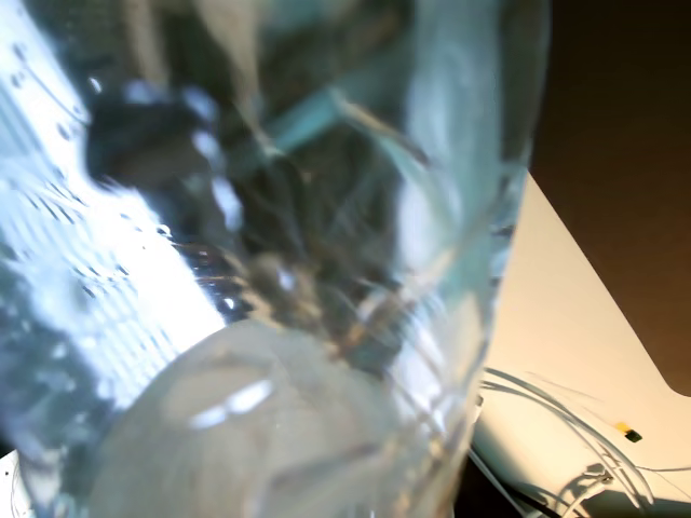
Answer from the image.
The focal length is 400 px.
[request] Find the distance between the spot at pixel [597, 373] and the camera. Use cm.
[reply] 22.4 centimetres
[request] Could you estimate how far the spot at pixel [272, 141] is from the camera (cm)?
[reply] 20.9 centimetres
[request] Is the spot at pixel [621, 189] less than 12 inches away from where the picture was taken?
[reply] yes
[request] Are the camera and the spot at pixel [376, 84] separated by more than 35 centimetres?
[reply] no
